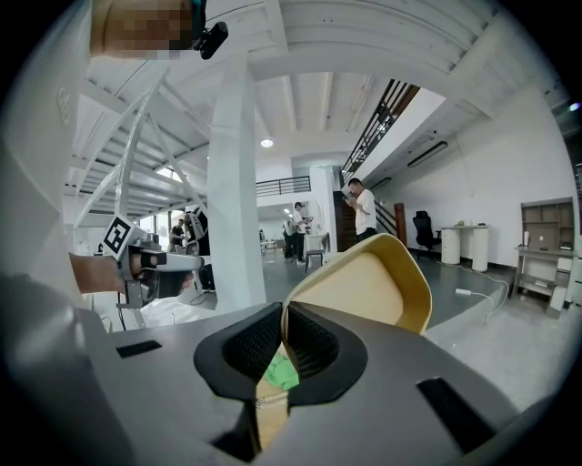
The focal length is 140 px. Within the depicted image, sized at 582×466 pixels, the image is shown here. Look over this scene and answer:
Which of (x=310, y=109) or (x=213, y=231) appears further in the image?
(x=310, y=109)

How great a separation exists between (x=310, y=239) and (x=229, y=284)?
2545 mm

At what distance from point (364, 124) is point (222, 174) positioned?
725.0 cm

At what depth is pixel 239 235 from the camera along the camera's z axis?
2.249 feet

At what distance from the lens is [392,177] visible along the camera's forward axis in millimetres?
3682

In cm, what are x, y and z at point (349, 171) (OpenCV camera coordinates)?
(240.6, -247.1, 502.8)

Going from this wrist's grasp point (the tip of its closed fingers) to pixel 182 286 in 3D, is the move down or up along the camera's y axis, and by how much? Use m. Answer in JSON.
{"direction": "down", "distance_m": 0.047}

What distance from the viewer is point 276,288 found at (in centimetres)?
212.9

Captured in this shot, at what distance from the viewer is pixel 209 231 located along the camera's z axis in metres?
0.71

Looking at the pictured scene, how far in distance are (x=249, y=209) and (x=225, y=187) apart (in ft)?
0.62

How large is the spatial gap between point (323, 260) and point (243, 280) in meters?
2.13

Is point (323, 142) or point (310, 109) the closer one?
point (310, 109)

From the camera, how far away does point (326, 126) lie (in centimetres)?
546.5

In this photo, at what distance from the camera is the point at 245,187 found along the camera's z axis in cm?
74.8

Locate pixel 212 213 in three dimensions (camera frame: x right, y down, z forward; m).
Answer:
(-0.438, -0.108, 0.708)

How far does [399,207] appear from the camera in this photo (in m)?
2.33

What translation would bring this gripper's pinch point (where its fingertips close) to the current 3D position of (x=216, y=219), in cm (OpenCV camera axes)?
(-39.8, -12.4, 59.8)

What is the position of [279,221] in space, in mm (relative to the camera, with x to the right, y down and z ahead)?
(-479, -499, 6185)

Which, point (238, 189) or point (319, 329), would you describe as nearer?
point (319, 329)

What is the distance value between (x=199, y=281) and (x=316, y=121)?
7224 mm

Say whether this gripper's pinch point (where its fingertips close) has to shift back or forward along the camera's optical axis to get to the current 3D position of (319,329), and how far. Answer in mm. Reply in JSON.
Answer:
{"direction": "back", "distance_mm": 37}

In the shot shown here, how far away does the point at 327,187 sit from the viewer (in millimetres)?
2533

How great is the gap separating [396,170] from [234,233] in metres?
4.73

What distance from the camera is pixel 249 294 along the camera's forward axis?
693 millimetres

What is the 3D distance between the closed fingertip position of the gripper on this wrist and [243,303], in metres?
0.72

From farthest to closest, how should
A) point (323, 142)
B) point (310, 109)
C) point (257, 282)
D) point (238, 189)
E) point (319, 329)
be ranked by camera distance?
1. point (323, 142)
2. point (310, 109)
3. point (257, 282)
4. point (238, 189)
5. point (319, 329)

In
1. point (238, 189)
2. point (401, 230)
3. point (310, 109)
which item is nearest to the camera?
point (238, 189)
